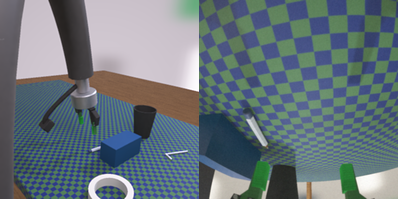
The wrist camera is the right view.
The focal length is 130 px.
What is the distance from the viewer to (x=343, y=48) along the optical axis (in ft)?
0.271

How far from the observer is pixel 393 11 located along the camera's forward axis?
0.056 meters

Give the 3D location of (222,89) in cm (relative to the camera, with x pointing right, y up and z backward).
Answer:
(-7.8, 1.0, -11.7)

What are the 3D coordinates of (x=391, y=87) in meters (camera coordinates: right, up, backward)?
(0.090, 0.012, -0.103)

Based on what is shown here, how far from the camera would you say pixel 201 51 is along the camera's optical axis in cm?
8.6

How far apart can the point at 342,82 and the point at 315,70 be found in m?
0.026

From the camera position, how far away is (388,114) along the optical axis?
0.133 m

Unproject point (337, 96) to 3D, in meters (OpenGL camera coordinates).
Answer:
(0.035, 0.003, -0.116)

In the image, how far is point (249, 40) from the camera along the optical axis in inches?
3.23

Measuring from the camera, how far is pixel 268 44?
0.276ft

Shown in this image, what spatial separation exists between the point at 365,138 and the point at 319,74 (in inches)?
5.64

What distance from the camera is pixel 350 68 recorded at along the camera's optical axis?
0.307ft

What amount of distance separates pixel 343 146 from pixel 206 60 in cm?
21.7

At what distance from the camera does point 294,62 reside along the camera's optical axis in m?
0.094

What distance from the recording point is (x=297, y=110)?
0.133 meters

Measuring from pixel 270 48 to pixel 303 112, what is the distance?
0.074 metres

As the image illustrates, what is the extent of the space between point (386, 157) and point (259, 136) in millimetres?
317

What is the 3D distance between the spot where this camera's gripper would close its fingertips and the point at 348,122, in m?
0.073

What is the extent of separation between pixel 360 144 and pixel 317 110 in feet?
0.404
